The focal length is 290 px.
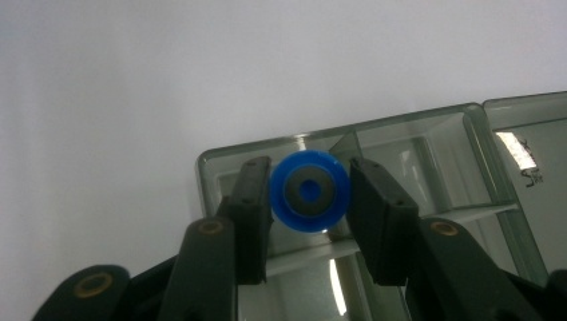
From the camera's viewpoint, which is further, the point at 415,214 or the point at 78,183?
the point at 78,183

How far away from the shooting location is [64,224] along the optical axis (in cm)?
13.7

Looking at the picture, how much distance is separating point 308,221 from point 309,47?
0.415 feet

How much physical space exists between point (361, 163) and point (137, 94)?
13.0 centimetres

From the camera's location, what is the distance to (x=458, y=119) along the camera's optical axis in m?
0.14

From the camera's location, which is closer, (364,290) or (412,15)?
(364,290)

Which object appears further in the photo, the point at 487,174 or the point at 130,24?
the point at 130,24

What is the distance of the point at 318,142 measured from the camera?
0.395 ft

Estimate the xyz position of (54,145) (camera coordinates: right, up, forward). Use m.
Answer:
(-0.115, 0.008, 0.145)

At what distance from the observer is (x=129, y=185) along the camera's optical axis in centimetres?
14.5

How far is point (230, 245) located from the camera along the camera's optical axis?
0.06 metres

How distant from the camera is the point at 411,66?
184 millimetres

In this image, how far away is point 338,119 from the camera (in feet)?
0.55

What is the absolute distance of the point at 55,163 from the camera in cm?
14.3

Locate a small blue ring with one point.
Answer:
(309, 189)

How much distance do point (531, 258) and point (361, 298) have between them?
0.248 ft

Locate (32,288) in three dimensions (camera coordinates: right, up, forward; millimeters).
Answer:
(-112, -57, 130)

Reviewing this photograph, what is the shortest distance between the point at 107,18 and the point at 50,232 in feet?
0.39
